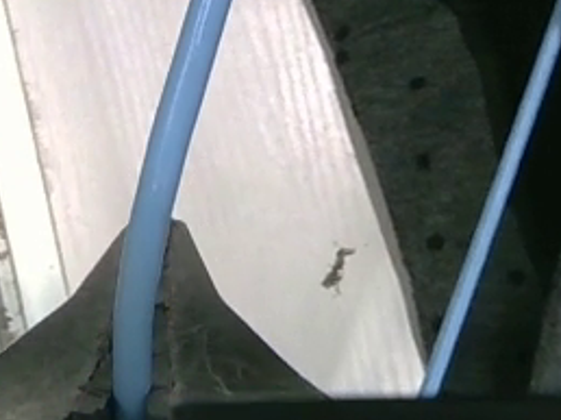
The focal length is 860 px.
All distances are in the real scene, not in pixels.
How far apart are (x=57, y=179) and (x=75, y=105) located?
21 mm

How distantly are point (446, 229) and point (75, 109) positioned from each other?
0.103 meters

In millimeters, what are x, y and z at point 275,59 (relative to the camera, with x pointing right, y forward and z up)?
(-2, 233, 41)

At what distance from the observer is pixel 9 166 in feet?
0.750

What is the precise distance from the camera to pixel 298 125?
23.2 cm

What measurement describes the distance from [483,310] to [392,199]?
0.115 ft

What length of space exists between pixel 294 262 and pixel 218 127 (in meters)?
0.041

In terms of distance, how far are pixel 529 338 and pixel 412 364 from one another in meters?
0.029

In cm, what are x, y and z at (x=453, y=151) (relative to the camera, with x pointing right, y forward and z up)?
(4.4, 22.5, 1.5)

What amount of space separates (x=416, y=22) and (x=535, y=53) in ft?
0.104

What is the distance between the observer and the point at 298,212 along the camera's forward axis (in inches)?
9.06

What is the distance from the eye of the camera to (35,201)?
0.228 m

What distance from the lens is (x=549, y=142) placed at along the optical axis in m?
0.228

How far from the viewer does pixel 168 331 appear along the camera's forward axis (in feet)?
0.313

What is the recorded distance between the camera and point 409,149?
22.6 centimetres

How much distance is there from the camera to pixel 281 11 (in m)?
0.235

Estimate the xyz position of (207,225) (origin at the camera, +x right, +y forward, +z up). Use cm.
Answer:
(-2.0, 22.9, -0.4)

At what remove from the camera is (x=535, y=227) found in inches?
8.90
